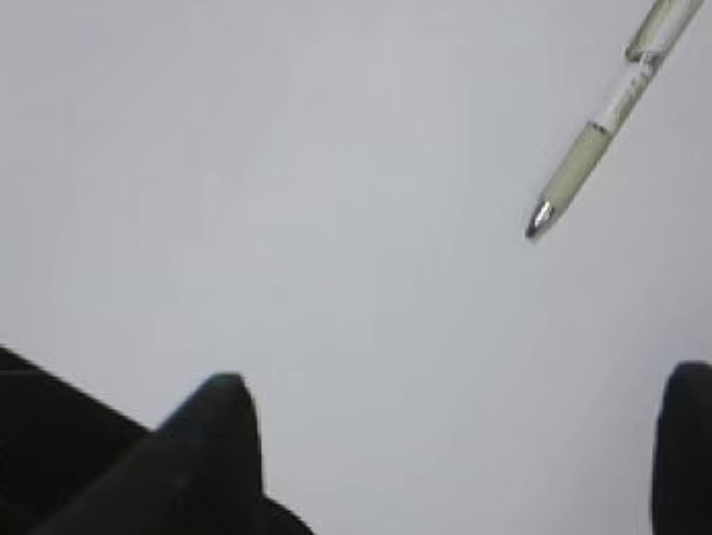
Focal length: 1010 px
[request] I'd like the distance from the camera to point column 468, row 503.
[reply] Around 0.400 meters
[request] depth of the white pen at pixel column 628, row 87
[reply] Around 0.396 meters
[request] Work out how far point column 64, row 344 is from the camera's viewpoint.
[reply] Around 0.424 meters
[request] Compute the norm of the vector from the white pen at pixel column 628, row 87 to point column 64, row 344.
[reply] Around 0.249 meters
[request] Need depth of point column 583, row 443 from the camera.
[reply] Around 0.396 meters
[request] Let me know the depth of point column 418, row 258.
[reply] Around 0.409 meters
